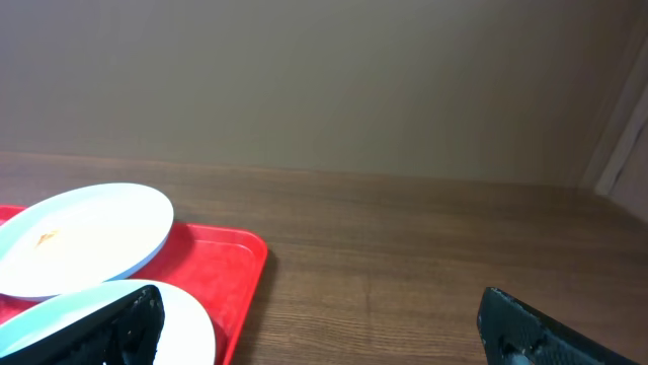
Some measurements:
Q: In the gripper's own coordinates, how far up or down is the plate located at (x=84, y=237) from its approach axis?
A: down by 15.0 cm
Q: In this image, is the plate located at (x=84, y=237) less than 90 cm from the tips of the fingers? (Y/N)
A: Y
